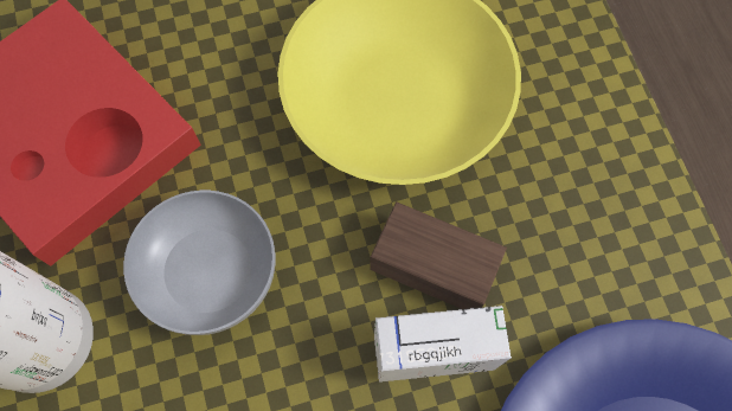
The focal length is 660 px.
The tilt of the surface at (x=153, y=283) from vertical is 57 deg.
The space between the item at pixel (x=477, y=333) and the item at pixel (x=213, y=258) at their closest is 6.2 cm.
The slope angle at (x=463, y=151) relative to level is 46 deg.
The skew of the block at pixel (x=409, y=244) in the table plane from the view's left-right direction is 24 deg.
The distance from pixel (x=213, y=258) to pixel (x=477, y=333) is 16.0 cm.
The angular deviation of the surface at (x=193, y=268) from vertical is 90 deg.
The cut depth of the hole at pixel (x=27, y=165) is 0.7 cm.
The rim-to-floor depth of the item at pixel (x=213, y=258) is 2.0 cm.
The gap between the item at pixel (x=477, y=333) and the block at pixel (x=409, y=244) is 0.5 cm.
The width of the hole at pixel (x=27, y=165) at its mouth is 1.9 cm.
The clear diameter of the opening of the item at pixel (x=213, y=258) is 8.0 cm.
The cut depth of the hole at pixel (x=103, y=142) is 2.0 cm.
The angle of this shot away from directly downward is 22 deg.
